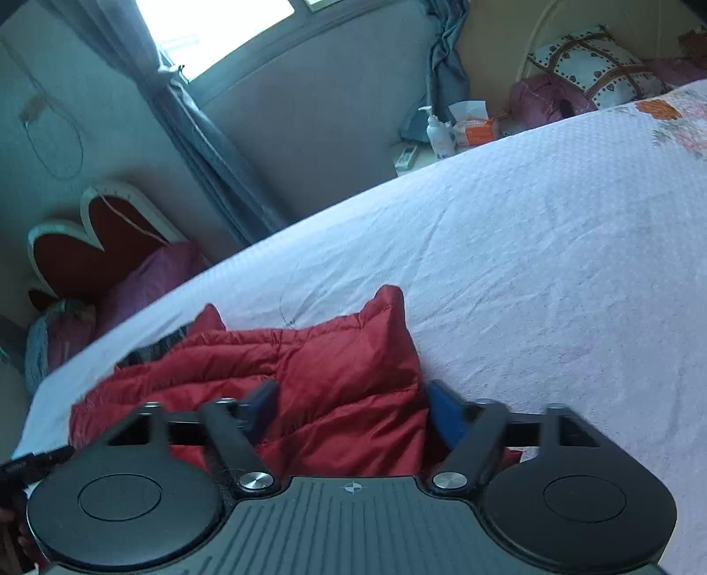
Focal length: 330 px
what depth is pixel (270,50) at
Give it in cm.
83.3 cm
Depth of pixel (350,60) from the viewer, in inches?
34.3 in
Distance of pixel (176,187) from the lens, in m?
1.140 m
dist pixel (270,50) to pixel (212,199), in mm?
580 mm
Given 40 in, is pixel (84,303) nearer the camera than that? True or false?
false
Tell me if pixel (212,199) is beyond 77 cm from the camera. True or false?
true
